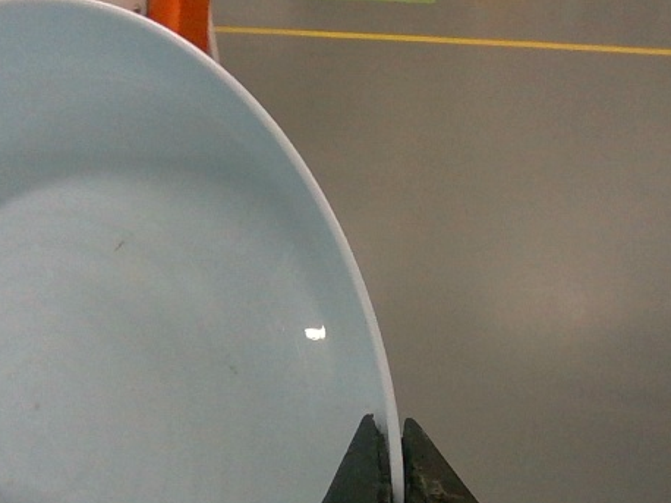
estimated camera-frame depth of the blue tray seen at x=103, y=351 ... 12.9 cm
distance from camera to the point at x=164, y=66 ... 11.2 cm
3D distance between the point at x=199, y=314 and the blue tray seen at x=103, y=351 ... 2.6 cm
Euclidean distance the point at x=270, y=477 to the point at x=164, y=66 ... 7.9 cm
